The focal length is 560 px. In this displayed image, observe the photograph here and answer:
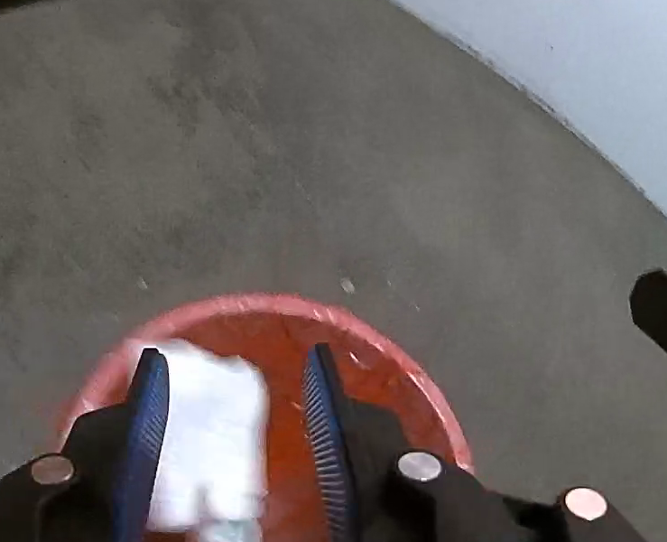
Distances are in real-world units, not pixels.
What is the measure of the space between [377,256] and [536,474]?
41.5cm

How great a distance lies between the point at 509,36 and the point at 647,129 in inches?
18.85

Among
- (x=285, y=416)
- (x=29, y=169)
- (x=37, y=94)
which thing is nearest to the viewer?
(x=285, y=416)

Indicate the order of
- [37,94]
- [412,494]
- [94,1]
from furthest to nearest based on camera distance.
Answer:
1. [94,1]
2. [37,94]
3. [412,494]

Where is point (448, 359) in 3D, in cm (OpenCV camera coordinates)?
(16.9, 13.0, 79.6)

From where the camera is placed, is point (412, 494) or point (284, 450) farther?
point (284, 450)

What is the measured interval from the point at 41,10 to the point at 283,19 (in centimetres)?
58.6

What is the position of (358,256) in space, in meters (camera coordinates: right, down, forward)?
(0.039, -0.021, 0.857)

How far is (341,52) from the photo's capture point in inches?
49.16

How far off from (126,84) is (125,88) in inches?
0.55

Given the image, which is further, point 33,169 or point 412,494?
point 33,169

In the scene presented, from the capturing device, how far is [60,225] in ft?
2.25

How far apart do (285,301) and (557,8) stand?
1349 millimetres

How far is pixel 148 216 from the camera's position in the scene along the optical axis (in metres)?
0.75

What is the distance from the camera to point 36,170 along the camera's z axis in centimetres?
72.5

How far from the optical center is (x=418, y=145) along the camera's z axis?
1.11m

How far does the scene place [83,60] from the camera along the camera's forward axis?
2.987ft

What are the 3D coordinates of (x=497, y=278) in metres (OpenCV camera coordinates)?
(0.289, 0.017, 0.949)

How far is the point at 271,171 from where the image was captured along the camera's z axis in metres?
0.90

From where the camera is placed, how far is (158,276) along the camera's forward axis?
702 mm

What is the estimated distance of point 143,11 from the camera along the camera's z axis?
1079 mm

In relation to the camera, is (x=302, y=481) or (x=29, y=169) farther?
(x=29, y=169)

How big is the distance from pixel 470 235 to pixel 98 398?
2.618 feet
